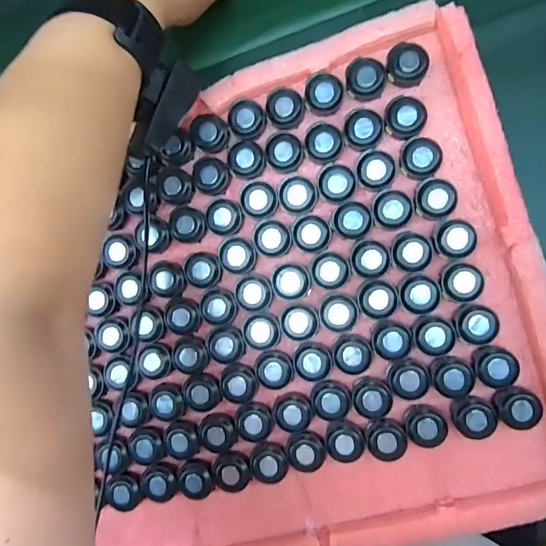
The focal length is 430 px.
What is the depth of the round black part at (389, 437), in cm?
32.1
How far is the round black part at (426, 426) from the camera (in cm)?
31.7
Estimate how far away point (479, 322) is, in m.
0.304
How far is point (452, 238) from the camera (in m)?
0.306
